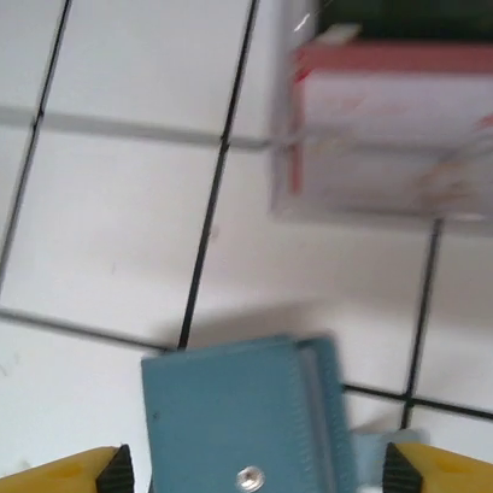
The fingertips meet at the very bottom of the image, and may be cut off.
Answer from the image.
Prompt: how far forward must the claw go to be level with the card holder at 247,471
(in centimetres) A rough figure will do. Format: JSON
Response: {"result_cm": 6}

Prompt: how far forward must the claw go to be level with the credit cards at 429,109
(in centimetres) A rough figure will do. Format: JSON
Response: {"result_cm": 11}

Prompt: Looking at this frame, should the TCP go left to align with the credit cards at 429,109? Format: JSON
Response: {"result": false}

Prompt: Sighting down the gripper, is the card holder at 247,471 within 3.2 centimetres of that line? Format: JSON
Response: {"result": false}

